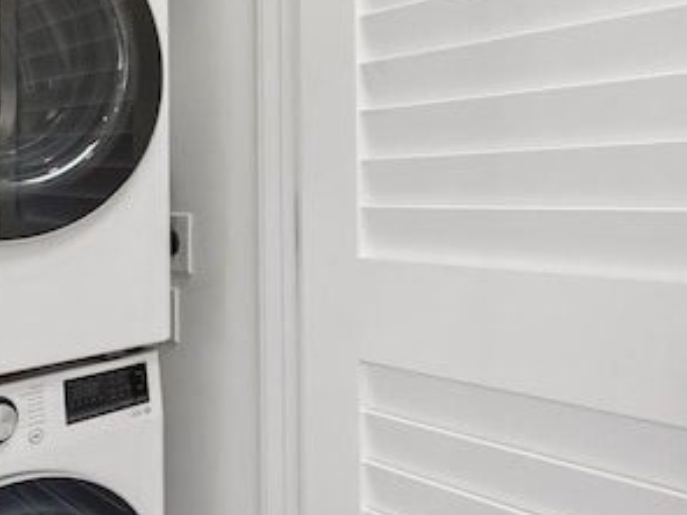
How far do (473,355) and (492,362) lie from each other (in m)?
0.03

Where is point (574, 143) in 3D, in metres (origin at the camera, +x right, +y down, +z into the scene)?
(0.29, -0.15, 0.91)

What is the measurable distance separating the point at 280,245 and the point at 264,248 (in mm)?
40

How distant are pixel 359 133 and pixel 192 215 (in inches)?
20.6

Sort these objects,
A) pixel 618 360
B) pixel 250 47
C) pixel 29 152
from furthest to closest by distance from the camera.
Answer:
pixel 250 47 > pixel 29 152 > pixel 618 360

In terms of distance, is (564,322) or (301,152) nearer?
(564,322)

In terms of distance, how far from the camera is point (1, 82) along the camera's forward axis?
105 cm

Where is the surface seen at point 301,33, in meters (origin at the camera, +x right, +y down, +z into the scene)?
(-0.07, -0.39, 1.19)

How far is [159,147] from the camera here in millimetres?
1234

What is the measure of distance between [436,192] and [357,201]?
148 mm

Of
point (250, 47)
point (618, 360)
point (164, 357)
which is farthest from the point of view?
point (164, 357)

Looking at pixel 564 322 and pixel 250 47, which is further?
pixel 250 47

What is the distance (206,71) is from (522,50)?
746mm

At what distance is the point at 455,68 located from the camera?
3.29 ft

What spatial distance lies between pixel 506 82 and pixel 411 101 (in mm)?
162

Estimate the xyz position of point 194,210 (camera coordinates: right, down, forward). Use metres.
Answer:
(-0.32, -0.10, 1.50)

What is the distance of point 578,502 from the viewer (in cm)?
95

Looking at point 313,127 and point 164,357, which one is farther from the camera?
point 164,357

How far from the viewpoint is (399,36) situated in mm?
1066

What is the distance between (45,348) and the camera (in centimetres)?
112

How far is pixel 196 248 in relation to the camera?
1.50 meters

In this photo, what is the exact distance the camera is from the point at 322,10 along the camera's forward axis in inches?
45.4

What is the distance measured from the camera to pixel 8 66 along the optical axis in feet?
3.45
